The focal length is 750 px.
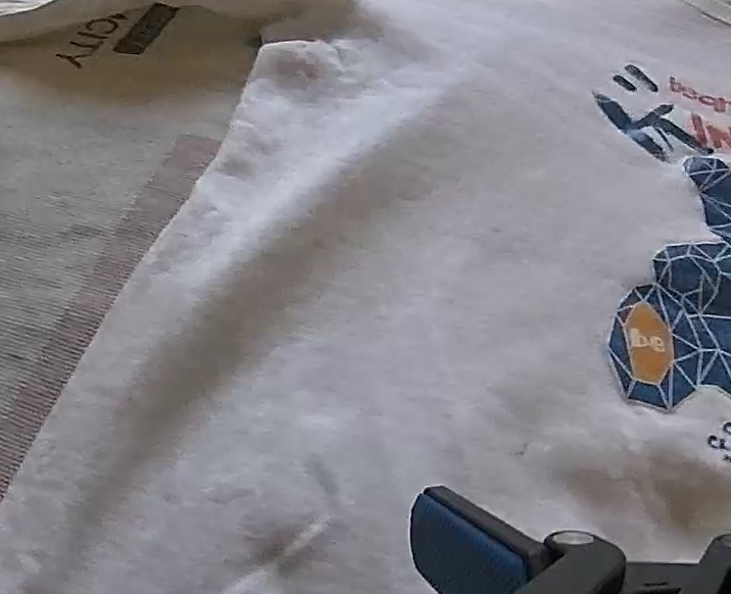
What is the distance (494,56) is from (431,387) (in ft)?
0.528

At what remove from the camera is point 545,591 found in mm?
83

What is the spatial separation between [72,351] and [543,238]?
0.150m

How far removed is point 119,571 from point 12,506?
3.3 cm

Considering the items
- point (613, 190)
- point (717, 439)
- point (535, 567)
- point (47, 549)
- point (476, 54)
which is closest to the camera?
point (535, 567)

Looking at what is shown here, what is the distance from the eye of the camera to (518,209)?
0.249m

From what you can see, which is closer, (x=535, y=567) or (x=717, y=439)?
(x=535, y=567)

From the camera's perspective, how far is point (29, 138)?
263 mm

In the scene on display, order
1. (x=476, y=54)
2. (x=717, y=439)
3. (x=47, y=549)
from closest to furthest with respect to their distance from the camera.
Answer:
1. (x=47, y=549)
2. (x=717, y=439)
3. (x=476, y=54)

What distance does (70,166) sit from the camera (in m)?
0.255

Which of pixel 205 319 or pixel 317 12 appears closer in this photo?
pixel 205 319

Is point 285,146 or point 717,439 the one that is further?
point 285,146

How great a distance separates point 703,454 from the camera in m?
0.196

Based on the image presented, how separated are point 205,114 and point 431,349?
13.0cm

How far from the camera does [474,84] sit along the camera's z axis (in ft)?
0.948

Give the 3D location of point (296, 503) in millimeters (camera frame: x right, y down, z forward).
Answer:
(-16, 50, 180)

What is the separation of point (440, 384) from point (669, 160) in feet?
0.454

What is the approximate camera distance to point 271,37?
11.99 inches

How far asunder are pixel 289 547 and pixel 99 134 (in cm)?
17.3

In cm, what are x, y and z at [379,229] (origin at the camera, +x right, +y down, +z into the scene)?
(0.5, -2.1, 24.0)

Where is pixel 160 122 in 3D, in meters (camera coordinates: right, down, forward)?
(-0.075, -0.066, 0.273)

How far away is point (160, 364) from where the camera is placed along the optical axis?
0.198 m

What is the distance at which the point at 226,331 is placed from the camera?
0.684 ft
